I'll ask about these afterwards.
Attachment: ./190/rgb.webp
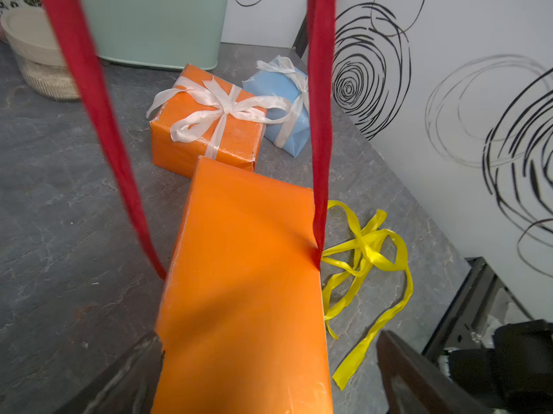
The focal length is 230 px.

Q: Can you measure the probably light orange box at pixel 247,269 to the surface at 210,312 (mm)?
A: 37 mm
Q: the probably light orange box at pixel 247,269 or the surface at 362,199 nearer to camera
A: the probably light orange box at pixel 247,269
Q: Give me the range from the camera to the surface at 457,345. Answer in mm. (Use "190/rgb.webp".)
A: 372 mm
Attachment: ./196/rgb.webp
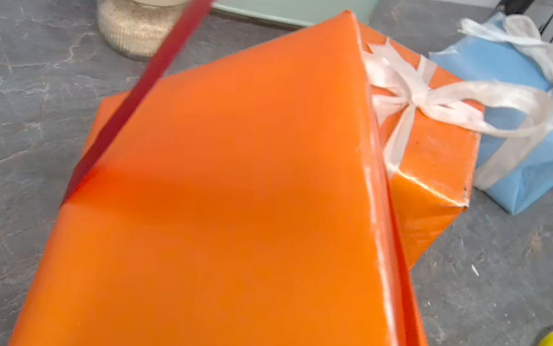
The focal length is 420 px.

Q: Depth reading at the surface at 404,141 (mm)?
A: 285 mm
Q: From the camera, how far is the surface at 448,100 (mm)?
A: 321 mm
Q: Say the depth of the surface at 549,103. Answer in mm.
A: 332 mm
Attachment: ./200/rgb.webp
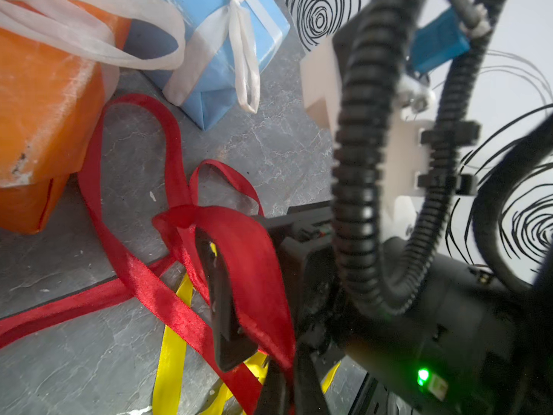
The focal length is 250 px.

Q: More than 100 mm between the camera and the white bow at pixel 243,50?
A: yep
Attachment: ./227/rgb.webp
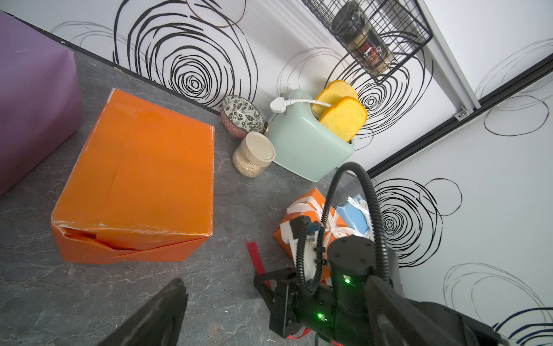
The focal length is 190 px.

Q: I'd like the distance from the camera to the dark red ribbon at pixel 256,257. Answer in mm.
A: 374 mm
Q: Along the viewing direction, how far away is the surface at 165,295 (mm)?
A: 79 mm
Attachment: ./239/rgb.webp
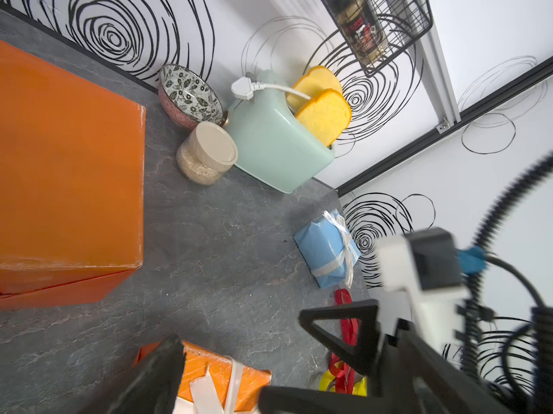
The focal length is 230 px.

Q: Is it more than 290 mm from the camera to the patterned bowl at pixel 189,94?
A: yep
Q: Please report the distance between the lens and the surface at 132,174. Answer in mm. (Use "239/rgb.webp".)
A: 229 mm
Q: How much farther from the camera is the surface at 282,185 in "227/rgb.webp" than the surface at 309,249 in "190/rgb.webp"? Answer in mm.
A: 332 mm
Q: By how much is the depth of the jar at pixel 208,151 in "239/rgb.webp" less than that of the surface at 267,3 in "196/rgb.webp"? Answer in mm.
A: 68 mm
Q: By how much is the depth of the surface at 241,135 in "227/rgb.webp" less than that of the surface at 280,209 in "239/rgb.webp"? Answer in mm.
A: 107 mm
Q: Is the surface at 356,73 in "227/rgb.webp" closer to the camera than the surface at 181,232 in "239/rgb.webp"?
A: nope
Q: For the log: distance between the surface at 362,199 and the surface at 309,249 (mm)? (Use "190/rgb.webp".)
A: 323 mm
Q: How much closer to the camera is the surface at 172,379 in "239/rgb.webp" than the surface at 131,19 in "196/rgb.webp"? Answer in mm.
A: 251 mm
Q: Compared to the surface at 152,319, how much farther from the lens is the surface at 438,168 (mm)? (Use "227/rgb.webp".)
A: 613 mm
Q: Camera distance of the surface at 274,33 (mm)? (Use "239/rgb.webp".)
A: 441 mm
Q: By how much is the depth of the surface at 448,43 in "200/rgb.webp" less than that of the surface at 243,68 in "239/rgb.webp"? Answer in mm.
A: 402 mm
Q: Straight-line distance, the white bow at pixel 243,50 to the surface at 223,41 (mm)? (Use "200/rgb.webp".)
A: 16 mm
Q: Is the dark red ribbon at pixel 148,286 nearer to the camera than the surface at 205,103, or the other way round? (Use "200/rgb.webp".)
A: the dark red ribbon at pixel 148,286
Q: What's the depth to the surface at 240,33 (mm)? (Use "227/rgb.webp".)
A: 425 mm
